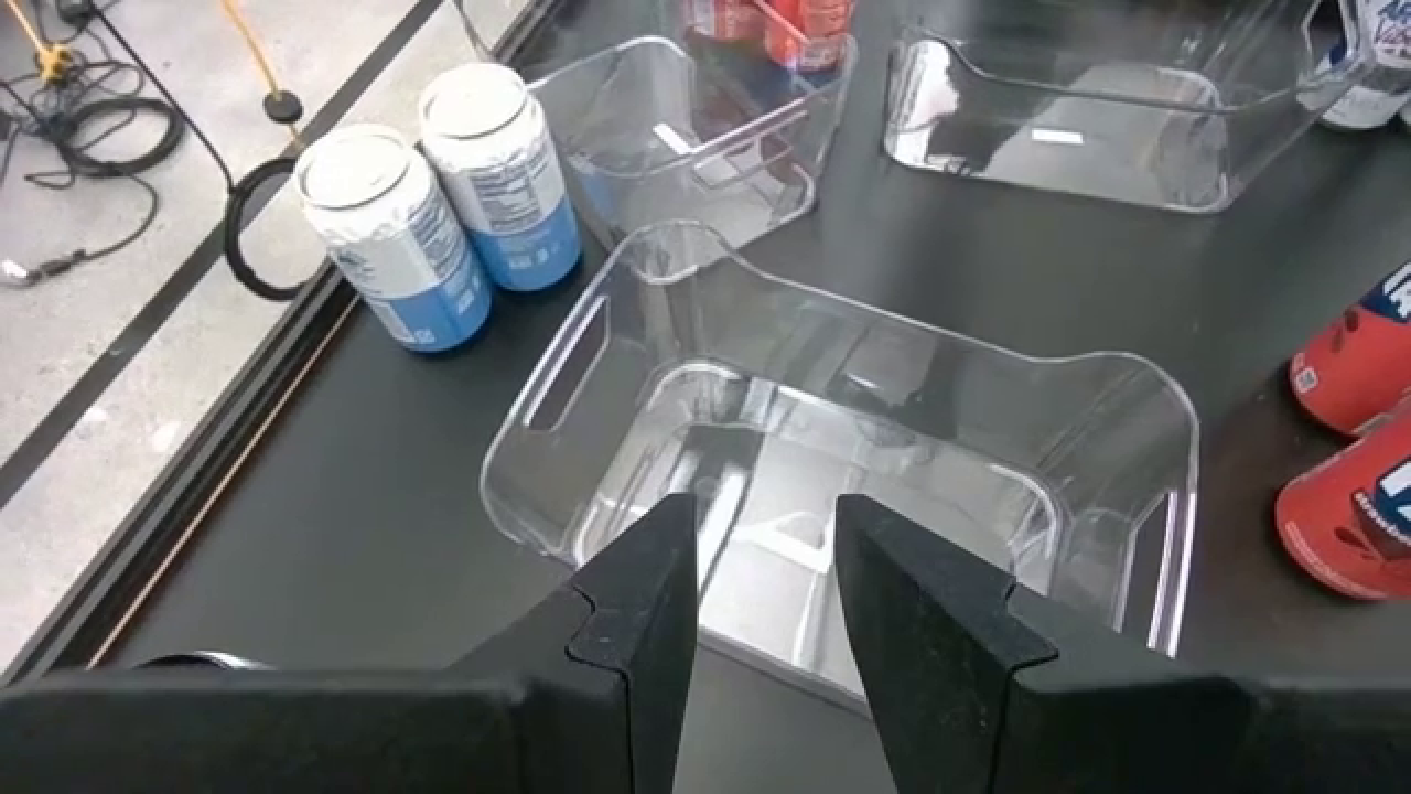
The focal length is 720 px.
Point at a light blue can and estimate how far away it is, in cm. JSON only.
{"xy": [488, 142], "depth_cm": 35.4}
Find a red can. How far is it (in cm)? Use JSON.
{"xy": [1350, 373], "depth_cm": 35.7}
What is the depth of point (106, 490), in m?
1.32
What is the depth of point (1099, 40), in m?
0.55
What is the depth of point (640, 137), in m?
0.52
